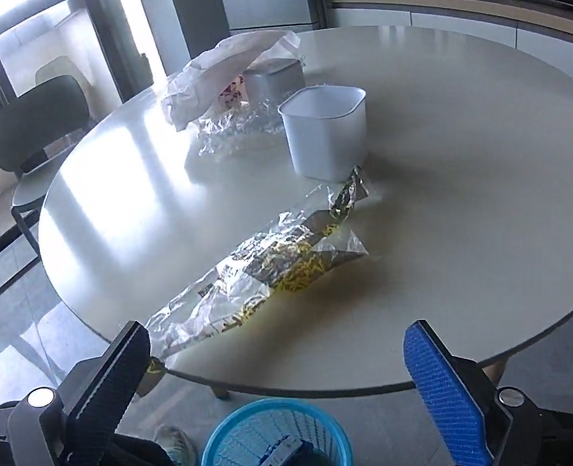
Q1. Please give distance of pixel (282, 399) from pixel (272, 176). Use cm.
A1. That's roughly 48.0 cm.

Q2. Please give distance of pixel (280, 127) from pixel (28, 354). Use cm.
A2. That's roughly 138.7 cm.

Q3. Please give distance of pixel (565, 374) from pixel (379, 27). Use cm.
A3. That's roughly 99.0 cm.

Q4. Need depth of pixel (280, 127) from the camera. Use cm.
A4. Somewhere near 32.8 cm.

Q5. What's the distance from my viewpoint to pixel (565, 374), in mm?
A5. Its depth is about 702 mm.

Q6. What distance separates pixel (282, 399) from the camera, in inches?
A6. It's roughly 24.5 in from the lens.

